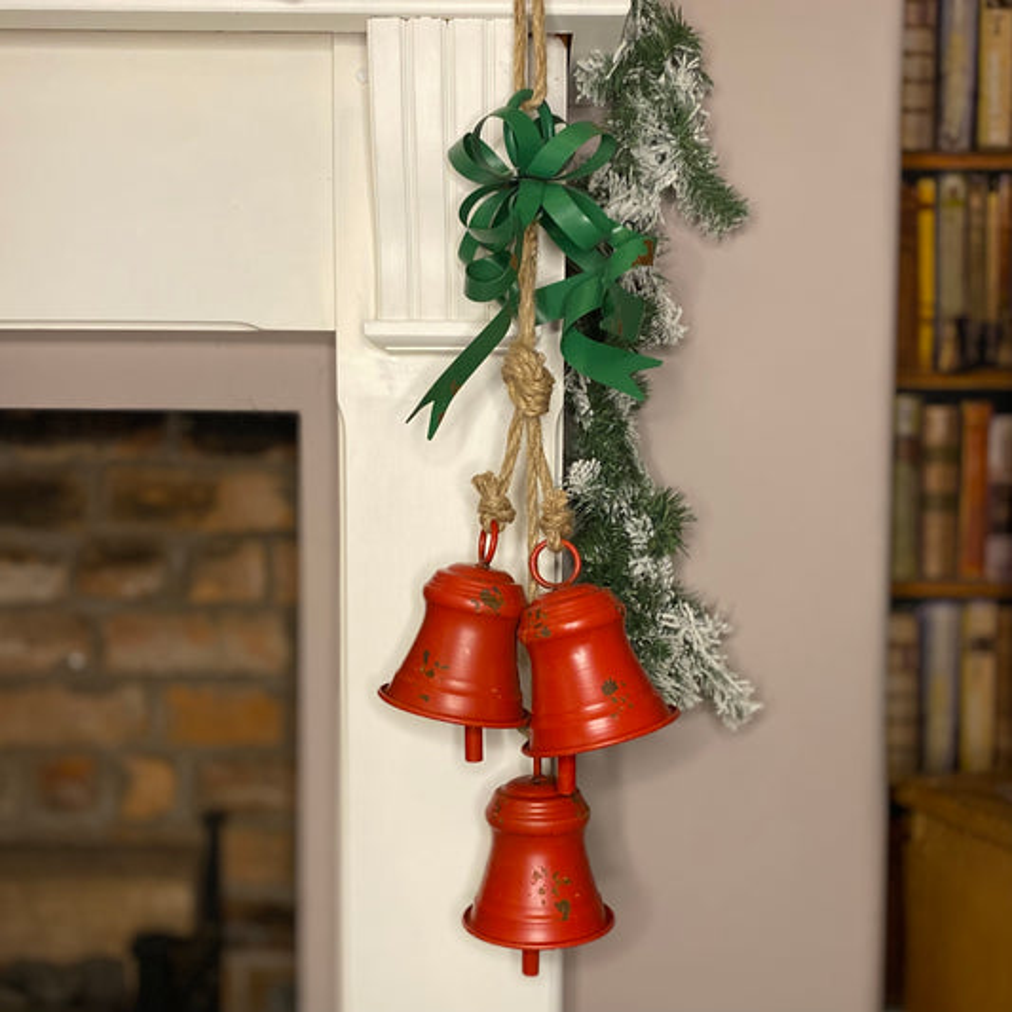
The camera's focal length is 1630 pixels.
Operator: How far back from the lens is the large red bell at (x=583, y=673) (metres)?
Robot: around 1.013 metres
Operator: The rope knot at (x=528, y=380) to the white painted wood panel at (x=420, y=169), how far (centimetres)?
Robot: around 16.4 centimetres
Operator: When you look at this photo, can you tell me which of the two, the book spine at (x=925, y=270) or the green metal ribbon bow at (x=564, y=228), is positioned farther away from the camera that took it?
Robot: the book spine
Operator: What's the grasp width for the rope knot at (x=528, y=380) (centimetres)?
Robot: around 3.0 centimetres
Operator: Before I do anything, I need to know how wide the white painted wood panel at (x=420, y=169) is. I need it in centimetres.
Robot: around 13.3 centimetres
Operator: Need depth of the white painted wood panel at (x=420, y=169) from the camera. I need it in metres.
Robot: around 1.084 metres
